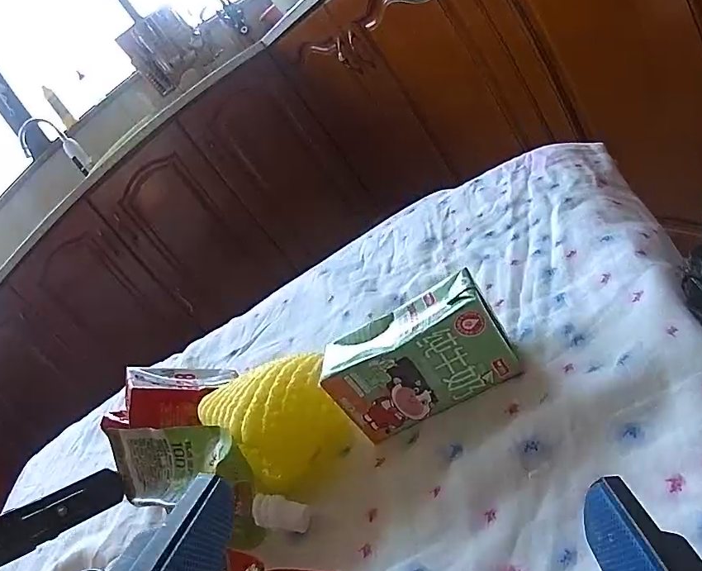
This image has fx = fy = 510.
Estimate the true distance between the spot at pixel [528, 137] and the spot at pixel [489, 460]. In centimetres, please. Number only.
80
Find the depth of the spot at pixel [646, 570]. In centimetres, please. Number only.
7
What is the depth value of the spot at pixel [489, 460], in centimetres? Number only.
18
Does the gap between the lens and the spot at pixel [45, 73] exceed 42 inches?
yep
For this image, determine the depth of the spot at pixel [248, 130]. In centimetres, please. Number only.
145
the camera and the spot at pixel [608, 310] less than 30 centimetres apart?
yep
